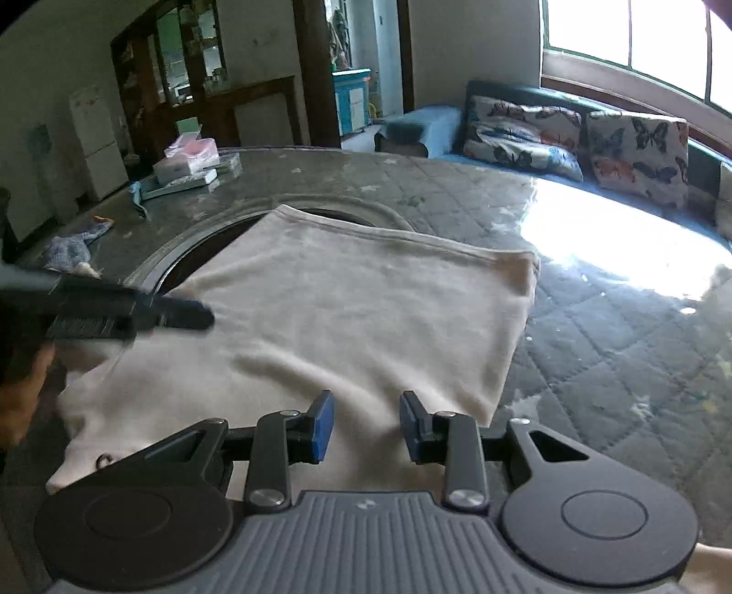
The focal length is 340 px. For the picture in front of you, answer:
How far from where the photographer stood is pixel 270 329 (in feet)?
0.78

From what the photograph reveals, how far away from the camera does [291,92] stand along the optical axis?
2133 millimetres

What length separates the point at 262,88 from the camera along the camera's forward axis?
207.0cm

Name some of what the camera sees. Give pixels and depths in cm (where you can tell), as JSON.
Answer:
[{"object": "grey quilted table", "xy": [618, 366], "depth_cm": 18.6}, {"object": "white fridge", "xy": [96, 137]}, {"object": "cream-white garment", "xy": [348, 320], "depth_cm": 23.6}, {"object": "small blue cloth", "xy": [73, 251]}]

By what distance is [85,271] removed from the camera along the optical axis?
321mm

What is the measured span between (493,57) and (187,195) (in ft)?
6.31

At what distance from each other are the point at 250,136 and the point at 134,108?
2.44 m

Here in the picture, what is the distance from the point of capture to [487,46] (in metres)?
1.39

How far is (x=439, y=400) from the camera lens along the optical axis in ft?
0.58

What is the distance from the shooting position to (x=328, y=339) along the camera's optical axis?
0.22 meters

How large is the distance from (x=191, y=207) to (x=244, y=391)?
0.37 metres

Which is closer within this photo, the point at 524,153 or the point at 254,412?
the point at 254,412

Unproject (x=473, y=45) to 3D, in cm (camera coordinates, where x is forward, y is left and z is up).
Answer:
(141.8, -62.1, 161.7)

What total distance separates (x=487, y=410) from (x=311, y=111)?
2765 millimetres

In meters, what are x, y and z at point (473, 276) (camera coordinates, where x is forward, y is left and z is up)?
(0.257, -0.084, 0.034)

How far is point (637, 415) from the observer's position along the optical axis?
0.16m

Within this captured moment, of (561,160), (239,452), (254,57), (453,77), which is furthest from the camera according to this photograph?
(254,57)

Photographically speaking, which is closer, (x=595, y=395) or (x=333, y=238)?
(x=595, y=395)
